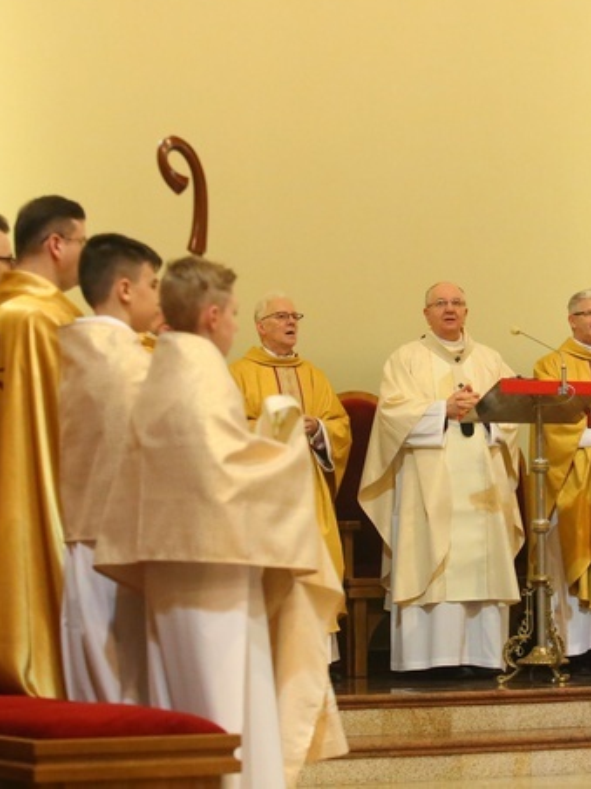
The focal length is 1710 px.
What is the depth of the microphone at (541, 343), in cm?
841.8
